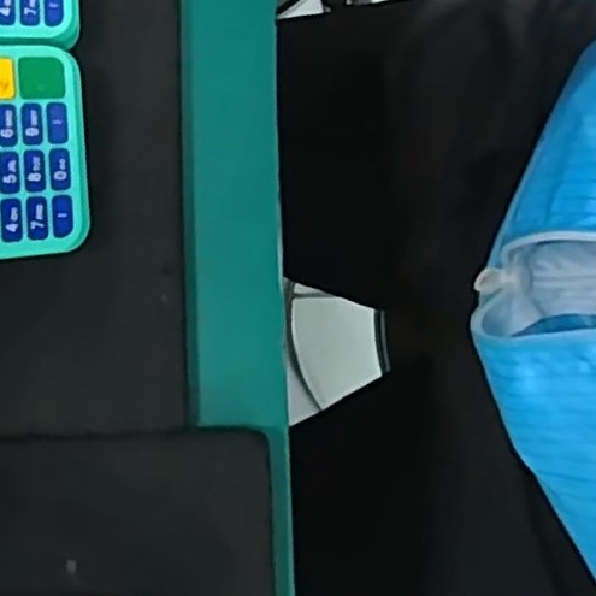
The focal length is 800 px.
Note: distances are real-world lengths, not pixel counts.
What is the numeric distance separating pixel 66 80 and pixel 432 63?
0.267 metres

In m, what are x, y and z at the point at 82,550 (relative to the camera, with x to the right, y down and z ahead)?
(-0.073, 0.082, 0.285)

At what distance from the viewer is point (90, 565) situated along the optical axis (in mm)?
286

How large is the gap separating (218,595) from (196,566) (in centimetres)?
1.2

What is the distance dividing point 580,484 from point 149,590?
14.0 centimetres

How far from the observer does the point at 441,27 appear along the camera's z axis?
0.464 m

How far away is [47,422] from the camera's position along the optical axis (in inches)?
11.17

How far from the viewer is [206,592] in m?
0.290

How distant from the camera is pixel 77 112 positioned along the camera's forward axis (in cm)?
26.5

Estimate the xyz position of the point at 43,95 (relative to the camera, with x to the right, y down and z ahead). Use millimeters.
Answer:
(-87, -69, 260)

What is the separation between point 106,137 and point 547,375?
170 mm

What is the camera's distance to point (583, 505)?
0.257 metres

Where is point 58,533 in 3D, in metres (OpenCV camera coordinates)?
(-0.082, 0.077, 0.285)

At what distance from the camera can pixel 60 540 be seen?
285mm

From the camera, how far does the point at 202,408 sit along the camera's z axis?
11.74 inches

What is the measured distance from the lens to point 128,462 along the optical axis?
28.6 centimetres

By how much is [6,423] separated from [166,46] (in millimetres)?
148
